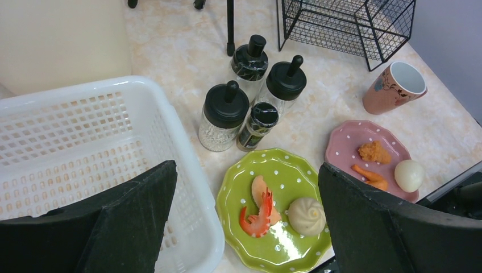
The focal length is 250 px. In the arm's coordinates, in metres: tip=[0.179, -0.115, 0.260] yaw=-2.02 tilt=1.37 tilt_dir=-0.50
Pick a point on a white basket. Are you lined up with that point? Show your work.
White basket: at (89, 133)
Spot straight below the gripper: (215, 214)
Offset right in the picture ≈ -0.179 m
Offset up in the picture ≈ 0.114 m
Picture right, in the arm's axes = (cos(yaw), sin(yaw)) = (cos(-2.02), sin(-2.02)) = (-0.434, -0.901)
Picture up, in the arm's axes = (-sin(yaw), cos(yaw)) = (0.901, -0.434)
Move = offset right * picture right + offset up * picture up = -0.179 * (-0.434, -0.901) + 0.114 * (0.901, -0.434) = (0.180, 0.112) m
New position = tip + move = (0.179, -0.115) + (0.180, 0.112) = (0.359, -0.003) m
Length of the move = sqrt(0.180^2 + 0.112^2) = 0.212 m
Lined up (within 0.02 m)? 0.212 >= 0.02, so no
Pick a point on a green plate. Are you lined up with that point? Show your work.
Green plate: at (285, 251)
Spot straight below the gripper: (215, 214)
Offset right in the picture ≈ 0.119 m
Offset up in the picture ≈ -0.033 m
Picture right, in the arm's axes = (cos(yaw), sin(yaw)) = (cos(-2.02), sin(-2.02)) = (-0.434, -0.901)
Picture up, in the arm's axes = (-sin(yaw), cos(yaw)) = (0.901, -0.434)
Move = offset right * picture right + offset up * picture up = 0.119 * (-0.434, -0.901) + (-0.033) * (0.901, -0.434) = (-0.081, -0.093) m
New position = tip + move = (0.179, -0.115) + (-0.081, -0.093) = (0.098, -0.208) m
Length of the move = sqrt((-0.081)^2 + (-0.093)^2) = 0.123 m
Lined up (within 0.02 m)? 0.123 >= 0.02, so no
